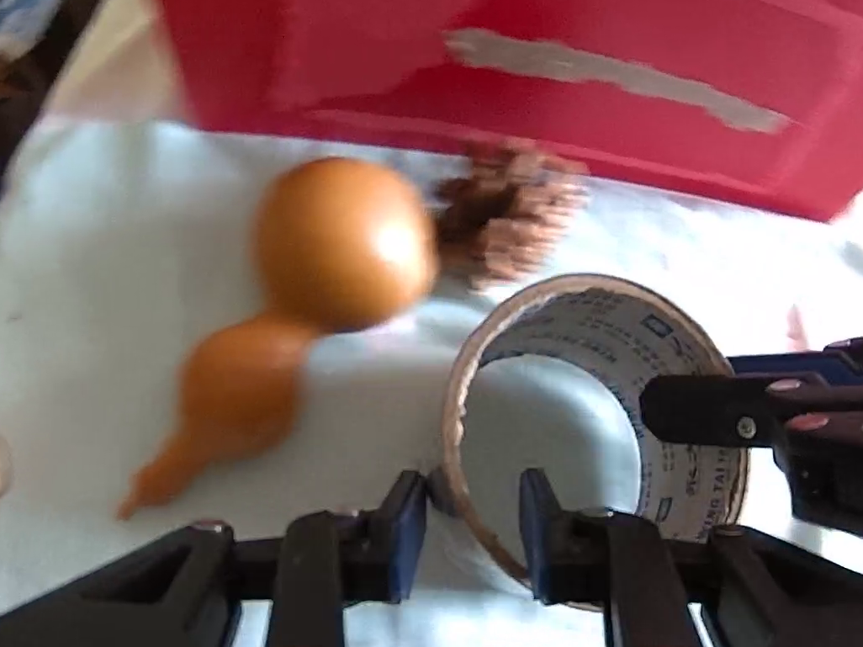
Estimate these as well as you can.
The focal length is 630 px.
If the pine cone at [510, 210] tows the orange gourd at [346, 252] behind it, which way is the pair heading in the image, right or left?
A: right
B: left
A: right

After rotating the frame by 180°, which direction from the pine cone at [510, 210], right or left, would you look to find the orange gourd at [346, 252]?
A: right
B: left
A: right

